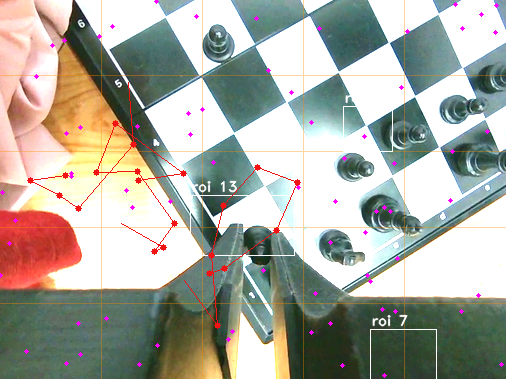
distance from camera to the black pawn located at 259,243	14.0 centimeters.
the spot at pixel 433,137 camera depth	18.6 centimeters.
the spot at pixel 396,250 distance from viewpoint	19.1 centimeters.
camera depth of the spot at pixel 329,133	18.0 centimeters.
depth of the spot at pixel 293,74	17.5 centimeters.
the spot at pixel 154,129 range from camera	17.2 centimeters.
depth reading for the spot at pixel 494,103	18.8 centimeters.
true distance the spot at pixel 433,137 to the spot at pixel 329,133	5.9 centimeters.
